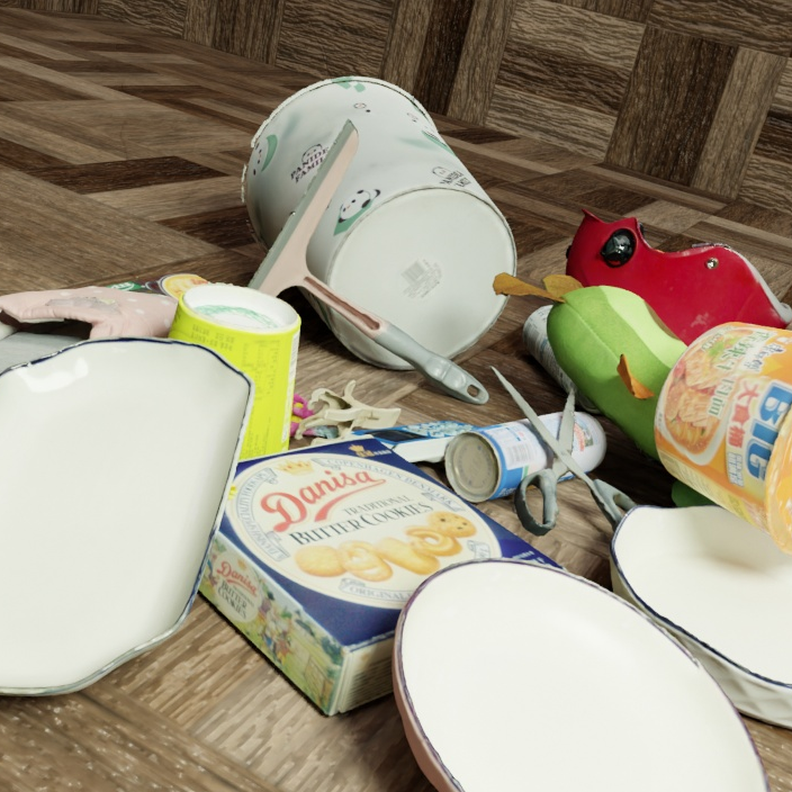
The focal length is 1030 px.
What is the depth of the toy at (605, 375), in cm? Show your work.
Endpoints: (494, 279), (654, 430)
Physical size ~ 17.9 cm
Size in the image = sqrt((654 - 494)**2 + (430 - 279)**2) = 220 px
Distance from the camera = focal length * physical size / size in the image = 1030 * 17.9 / 220 = 83.8 cm
